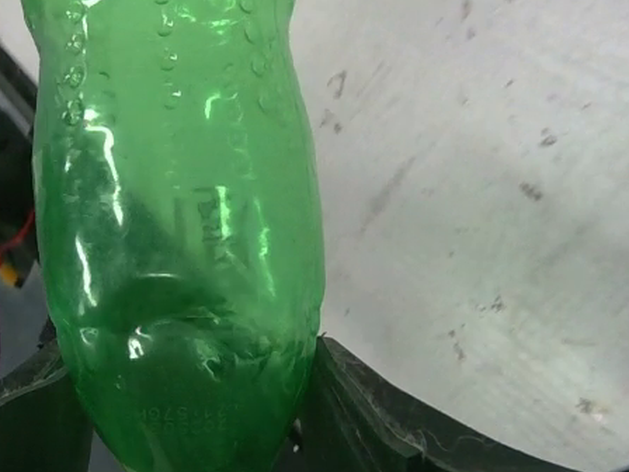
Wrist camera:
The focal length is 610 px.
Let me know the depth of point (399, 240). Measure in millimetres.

Point (399, 240) sits about 329 millimetres away.

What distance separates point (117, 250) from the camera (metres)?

Point (117, 250) sits about 0.104 metres away.

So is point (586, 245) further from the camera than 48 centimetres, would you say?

No.

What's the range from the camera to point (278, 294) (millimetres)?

114 millimetres or so.

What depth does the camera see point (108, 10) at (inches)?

Approximately 4.3 inches.

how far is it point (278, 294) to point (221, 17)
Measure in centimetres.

Straight line: 5.3 centimetres.

